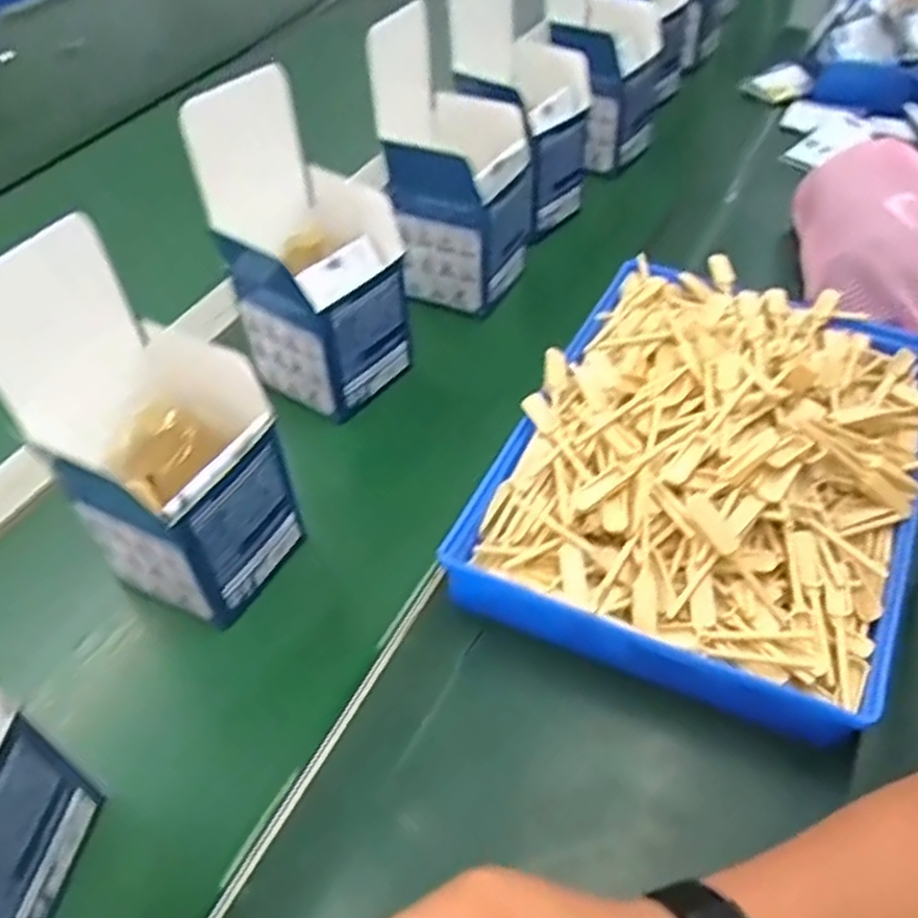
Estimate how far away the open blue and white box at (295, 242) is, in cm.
51.6
